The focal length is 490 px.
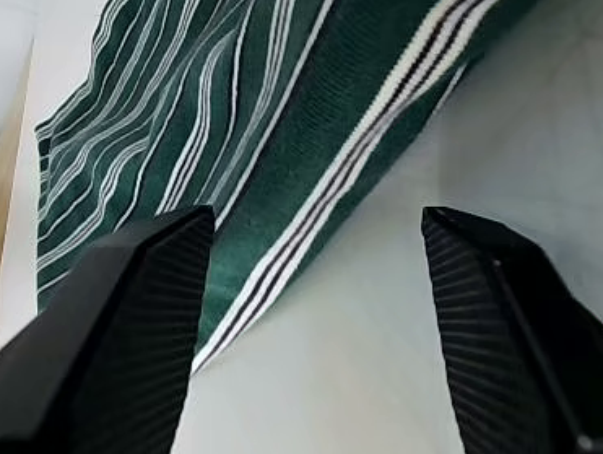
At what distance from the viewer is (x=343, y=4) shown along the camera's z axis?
8.5cm

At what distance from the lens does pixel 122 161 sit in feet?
0.736

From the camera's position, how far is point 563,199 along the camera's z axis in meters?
0.084

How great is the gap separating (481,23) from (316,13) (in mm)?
30

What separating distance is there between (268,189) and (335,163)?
0.069 ft

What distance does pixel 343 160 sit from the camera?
10.0cm

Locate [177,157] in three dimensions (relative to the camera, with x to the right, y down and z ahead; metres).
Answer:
(-0.044, -0.025, 0.176)

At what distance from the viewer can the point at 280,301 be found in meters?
0.142

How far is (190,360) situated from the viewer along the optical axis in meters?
0.089

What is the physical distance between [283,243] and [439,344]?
43mm

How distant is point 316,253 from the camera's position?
0.126 m

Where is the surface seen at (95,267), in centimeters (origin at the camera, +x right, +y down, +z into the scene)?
(-2.8, 0.5, 7.0)

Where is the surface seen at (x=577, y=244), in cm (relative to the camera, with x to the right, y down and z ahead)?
(4.8, 0.3, 8.2)

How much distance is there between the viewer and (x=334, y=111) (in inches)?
3.77

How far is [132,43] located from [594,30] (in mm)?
229

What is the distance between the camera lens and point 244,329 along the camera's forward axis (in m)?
0.144
